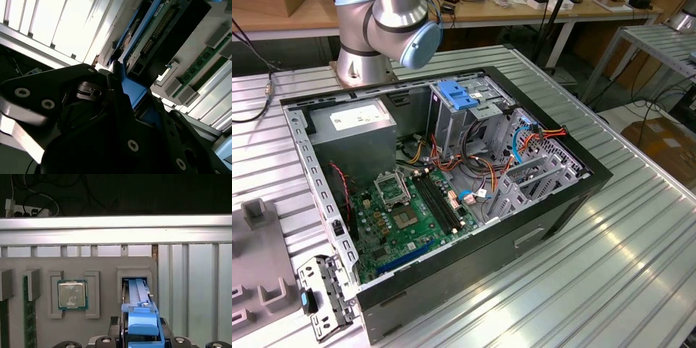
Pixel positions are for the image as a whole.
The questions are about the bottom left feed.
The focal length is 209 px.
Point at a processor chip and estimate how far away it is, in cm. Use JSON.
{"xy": [71, 295], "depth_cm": 25.7}
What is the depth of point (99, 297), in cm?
26.4
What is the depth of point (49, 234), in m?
0.275
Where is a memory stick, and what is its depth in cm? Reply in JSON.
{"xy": [28, 316], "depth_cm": 25.4}
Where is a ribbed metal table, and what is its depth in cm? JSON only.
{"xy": [222, 290], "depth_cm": 27.9}
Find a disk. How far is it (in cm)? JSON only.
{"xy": [138, 300], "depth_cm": 16.0}
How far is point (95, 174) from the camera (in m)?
1.092
